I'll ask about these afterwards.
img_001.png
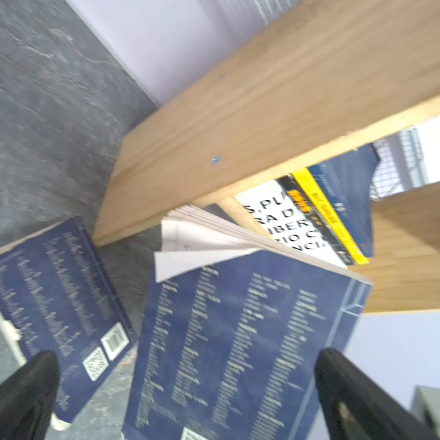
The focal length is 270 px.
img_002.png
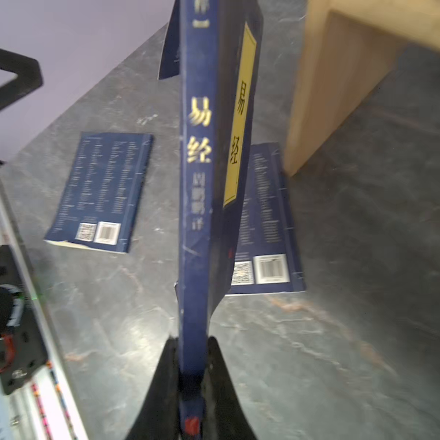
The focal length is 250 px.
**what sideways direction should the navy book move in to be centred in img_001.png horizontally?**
right

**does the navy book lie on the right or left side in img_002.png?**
left

